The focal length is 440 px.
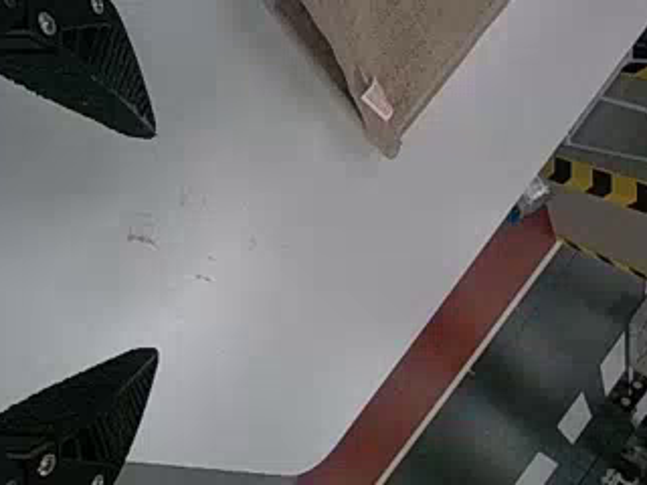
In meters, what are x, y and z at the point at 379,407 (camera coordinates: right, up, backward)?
(0.285, -0.846, -2.251)

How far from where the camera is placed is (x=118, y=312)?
251 mm

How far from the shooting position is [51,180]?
20.2cm

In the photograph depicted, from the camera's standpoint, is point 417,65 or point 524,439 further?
point 524,439

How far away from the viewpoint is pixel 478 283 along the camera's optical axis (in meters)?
2.379

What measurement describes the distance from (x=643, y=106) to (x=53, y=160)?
2.510 metres

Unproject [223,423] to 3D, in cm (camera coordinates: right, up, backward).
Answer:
(-7.9, -14.3, -34.6)

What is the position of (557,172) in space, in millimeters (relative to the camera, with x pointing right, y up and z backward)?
(1159, 347, -2156)

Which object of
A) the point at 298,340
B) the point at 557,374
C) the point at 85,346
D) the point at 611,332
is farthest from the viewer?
the point at 611,332

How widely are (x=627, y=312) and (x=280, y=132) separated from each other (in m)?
6.184

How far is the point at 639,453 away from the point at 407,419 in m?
10.367

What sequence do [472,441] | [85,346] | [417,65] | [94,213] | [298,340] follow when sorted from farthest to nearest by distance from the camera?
1. [472,441]
2. [298,340]
3. [417,65]
4. [85,346]
5. [94,213]

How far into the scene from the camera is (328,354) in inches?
15.43

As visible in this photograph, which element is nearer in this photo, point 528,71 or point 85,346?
point 85,346

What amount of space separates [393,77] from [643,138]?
2196mm

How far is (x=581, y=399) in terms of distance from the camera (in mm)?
5587

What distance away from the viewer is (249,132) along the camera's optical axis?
251 mm

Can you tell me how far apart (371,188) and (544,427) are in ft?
18.371

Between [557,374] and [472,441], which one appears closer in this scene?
[472,441]

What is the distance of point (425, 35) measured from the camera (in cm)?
28.0

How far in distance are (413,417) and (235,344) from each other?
250.9 centimetres

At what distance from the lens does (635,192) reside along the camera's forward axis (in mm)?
1901

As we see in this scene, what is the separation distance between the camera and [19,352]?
0.226 meters
